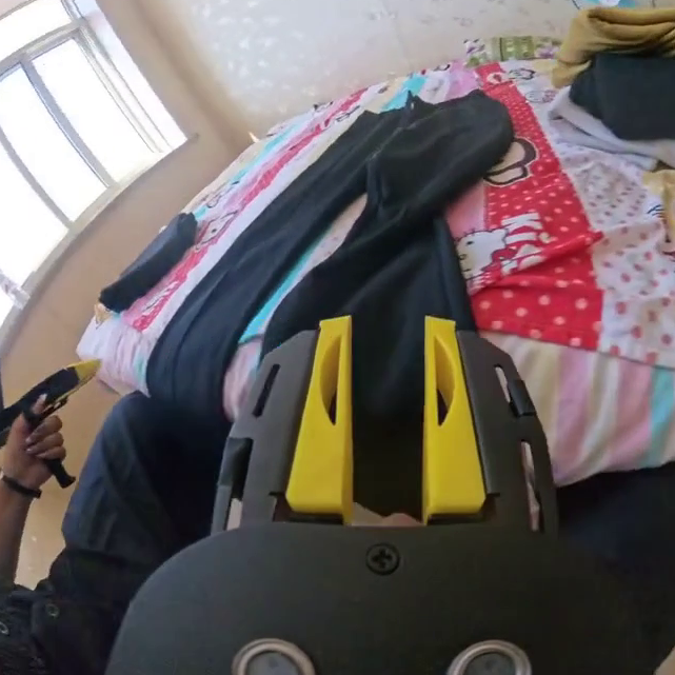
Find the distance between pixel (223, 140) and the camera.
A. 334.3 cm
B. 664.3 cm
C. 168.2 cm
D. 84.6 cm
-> C
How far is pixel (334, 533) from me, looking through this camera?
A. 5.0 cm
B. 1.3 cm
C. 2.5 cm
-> A
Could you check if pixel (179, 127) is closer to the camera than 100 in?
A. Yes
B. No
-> A
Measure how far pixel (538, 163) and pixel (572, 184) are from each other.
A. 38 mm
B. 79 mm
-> B
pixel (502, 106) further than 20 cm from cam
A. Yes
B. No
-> A
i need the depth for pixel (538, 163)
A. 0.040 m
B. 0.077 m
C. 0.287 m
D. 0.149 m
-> C
